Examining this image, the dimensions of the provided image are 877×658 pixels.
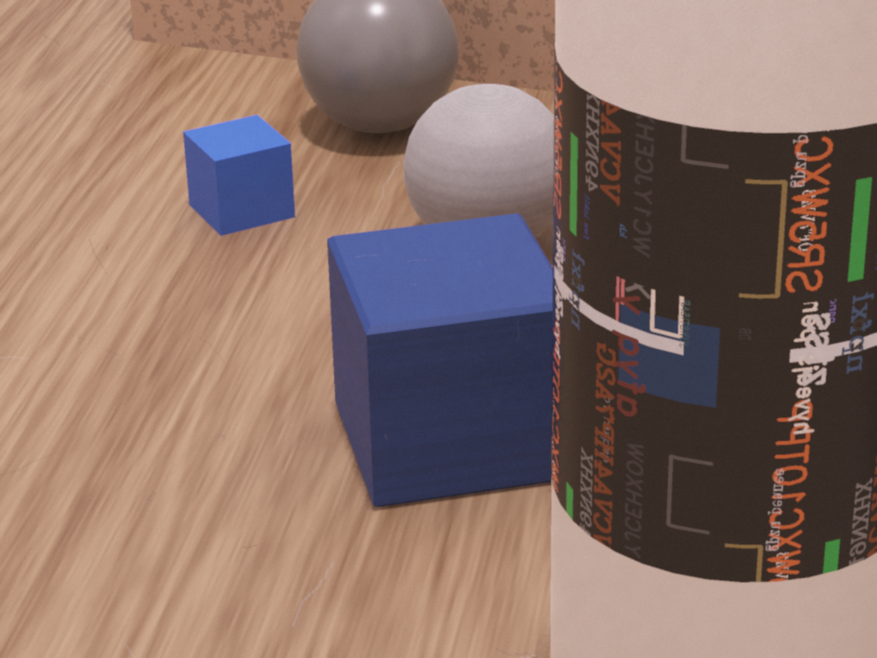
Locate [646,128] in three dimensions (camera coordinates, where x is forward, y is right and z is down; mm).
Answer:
(298, 29, -28)

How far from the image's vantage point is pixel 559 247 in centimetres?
32.6

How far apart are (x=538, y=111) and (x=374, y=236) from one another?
0.080 metres

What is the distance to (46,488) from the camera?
0.426 meters

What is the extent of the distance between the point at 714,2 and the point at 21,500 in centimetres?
19.9

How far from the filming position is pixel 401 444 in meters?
0.411

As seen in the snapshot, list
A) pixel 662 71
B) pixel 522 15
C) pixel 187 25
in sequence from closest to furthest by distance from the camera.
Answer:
pixel 662 71 → pixel 522 15 → pixel 187 25

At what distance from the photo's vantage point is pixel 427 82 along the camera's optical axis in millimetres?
552

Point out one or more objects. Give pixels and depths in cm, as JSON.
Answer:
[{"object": "cube", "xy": [239, 174], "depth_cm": 51.7}]

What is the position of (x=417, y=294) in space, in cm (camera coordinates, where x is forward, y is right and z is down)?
(40.9, -0.4, -0.7)

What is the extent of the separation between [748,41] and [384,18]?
0.269 metres

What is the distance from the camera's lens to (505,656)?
0.377 m

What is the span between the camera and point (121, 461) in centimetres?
43.5

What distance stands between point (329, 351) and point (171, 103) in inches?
5.80

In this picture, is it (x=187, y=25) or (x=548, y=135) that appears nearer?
(x=548, y=135)

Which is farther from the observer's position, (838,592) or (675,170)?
(838,592)

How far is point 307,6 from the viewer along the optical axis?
609 millimetres

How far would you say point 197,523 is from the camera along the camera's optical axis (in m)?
0.415
